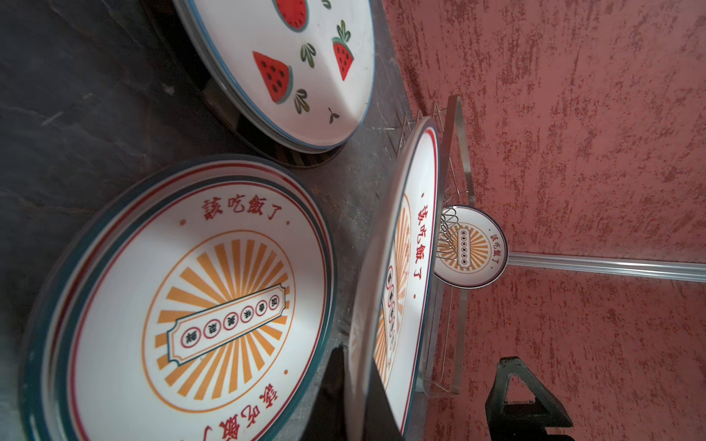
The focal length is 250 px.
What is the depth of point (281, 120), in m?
0.195
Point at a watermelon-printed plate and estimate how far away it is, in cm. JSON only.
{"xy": [288, 54], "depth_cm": 20.0}
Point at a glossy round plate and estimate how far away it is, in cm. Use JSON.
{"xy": [471, 248], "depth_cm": 53.9}
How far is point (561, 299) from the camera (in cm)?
76.5
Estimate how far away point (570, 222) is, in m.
0.676
